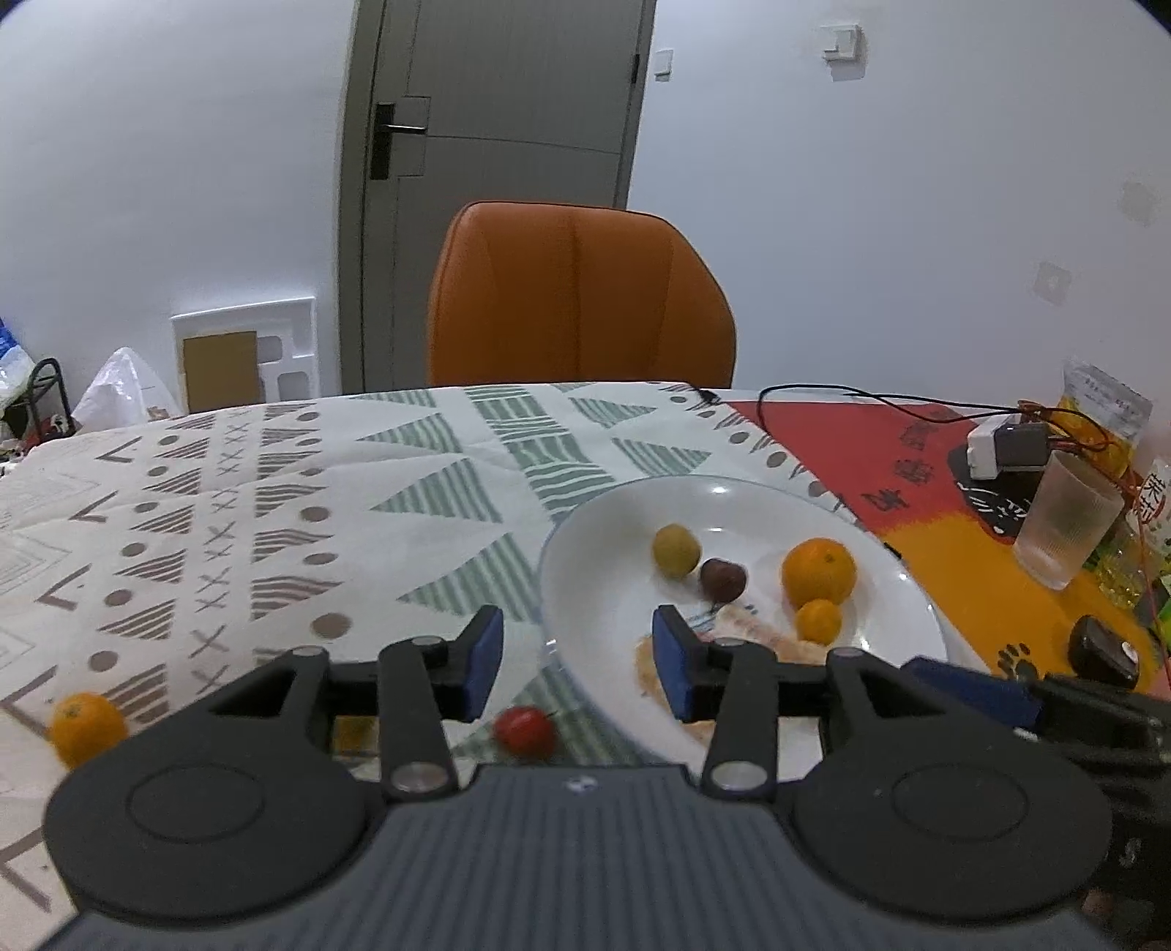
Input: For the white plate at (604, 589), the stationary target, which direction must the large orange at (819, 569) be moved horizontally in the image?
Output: left
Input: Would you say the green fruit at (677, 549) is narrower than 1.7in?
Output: Yep.
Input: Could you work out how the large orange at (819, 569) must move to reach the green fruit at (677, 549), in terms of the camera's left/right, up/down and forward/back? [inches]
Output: 2.9 to the left, then 0.4 up, then 0.7 forward
